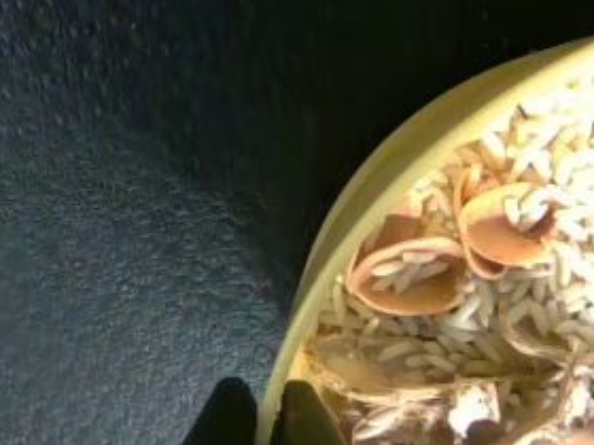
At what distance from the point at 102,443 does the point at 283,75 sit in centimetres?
8.1

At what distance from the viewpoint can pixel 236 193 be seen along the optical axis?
4.75 inches

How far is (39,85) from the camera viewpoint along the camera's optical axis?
0.362 ft

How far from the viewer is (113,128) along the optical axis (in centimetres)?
11.4

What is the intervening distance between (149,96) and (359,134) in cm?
3.6

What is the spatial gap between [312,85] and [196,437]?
0.061 meters

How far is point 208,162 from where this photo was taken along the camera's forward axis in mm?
118

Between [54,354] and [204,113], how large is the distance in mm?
55

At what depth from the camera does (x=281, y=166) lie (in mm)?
119

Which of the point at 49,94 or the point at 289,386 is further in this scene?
the point at 49,94

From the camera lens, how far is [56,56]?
109 millimetres

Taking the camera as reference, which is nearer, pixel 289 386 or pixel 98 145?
pixel 289 386

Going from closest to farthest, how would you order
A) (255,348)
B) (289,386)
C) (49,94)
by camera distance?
(289,386), (49,94), (255,348)

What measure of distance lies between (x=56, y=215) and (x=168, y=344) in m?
0.032

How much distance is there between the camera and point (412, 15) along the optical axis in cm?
11.2

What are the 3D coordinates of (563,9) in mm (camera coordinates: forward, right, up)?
(113, 44, 35)

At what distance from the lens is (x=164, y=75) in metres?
0.112

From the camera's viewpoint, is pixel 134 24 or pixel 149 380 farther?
pixel 149 380

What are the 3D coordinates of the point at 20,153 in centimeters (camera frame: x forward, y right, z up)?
(11.4, -4.7, 1.2)

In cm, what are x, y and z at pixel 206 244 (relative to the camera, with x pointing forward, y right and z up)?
(12.4, -1.6, -0.4)

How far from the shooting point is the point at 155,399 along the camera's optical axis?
13.5 cm

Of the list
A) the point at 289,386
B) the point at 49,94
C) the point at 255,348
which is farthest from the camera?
the point at 255,348

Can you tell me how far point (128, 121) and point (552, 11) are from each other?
0.073 m
